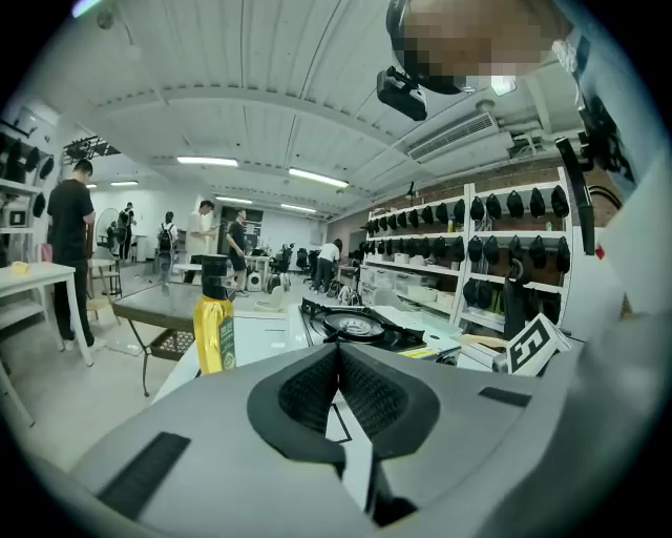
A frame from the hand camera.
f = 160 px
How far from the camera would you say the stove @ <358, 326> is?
Around 32.7 centimetres.
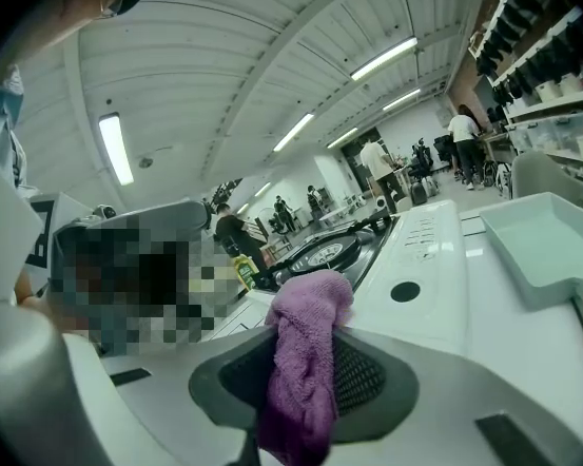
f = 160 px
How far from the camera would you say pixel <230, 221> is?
Around 213.2 centimetres.
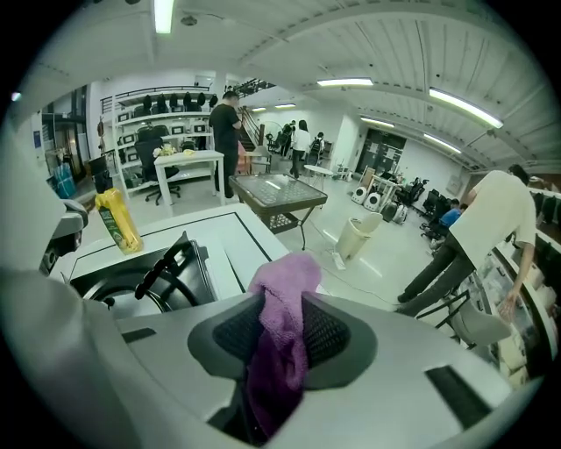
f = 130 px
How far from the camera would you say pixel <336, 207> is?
Around 261.6 centimetres.
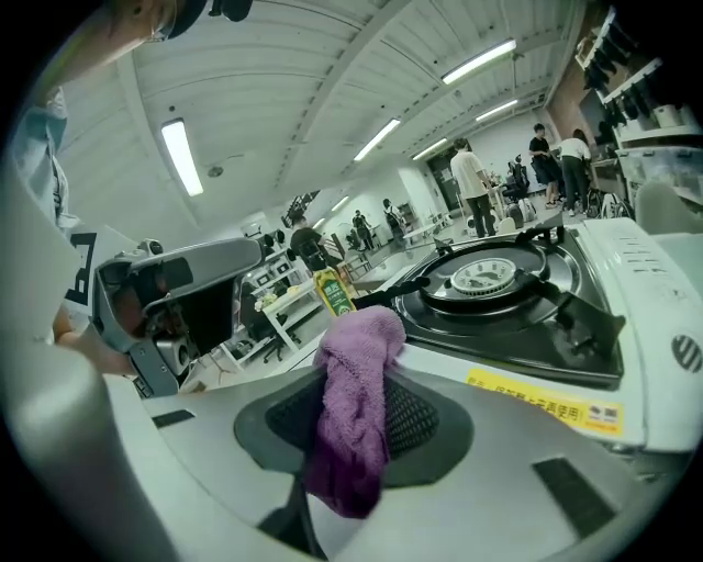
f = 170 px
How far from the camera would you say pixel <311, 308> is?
Around 331.2 centimetres.
